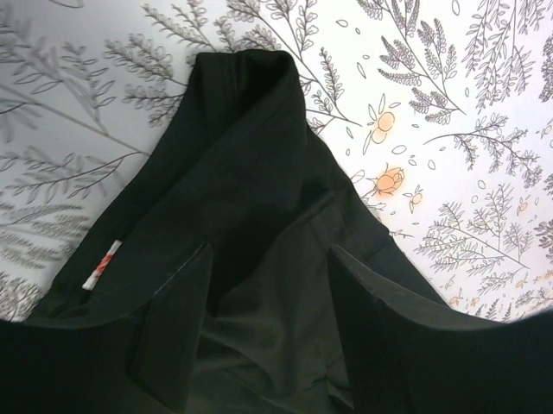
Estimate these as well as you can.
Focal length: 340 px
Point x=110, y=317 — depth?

I'd say 6.7cm.

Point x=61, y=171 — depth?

I'd say 13.6cm.

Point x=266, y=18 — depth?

I'd say 13.6cm.

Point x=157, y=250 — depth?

I'd say 16.2cm.

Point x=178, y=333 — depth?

I'd say 10.0cm.

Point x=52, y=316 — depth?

I'd say 16.0cm.

